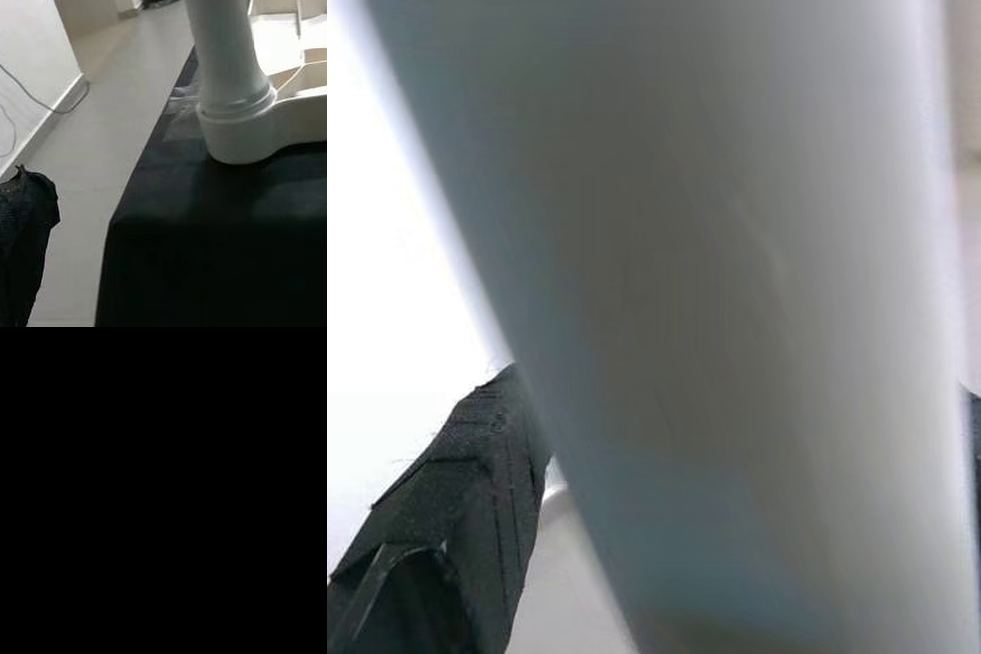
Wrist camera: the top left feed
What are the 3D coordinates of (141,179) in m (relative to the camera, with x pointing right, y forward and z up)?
(-0.014, 0.286, -0.010)

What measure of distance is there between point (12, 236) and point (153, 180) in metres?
0.20

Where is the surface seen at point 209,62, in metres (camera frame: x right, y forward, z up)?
(0.025, 0.242, 0.055)

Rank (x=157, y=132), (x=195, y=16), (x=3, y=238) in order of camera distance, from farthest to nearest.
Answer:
(x=157, y=132)
(x=195, y=16)
(x=3, y=238)

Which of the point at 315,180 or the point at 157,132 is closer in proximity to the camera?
the point at 315,180

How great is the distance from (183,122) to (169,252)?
115 millimetres

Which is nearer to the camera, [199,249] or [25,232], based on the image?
[25,232]

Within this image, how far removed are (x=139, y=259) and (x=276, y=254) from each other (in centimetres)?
7.4

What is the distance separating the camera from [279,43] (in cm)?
40.6

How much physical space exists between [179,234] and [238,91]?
0.08 m

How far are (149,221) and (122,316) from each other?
0.192ft

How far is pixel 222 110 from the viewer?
9.86 inches

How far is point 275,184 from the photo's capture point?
0.24 m

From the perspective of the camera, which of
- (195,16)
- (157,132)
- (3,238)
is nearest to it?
(3,238)

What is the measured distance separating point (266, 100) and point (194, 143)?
6.7cm

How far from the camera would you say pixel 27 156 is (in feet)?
5.71

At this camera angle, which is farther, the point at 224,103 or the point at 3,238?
the point at 224,103

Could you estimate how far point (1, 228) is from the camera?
0.08 metres

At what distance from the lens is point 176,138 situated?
12.41 inches

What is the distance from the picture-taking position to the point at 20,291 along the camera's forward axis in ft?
0.27

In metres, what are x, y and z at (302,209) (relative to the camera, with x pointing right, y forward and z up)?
(0.068, 0.224, -0.022)

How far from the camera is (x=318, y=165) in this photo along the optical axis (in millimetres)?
249

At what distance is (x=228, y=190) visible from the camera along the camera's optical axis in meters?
0.25
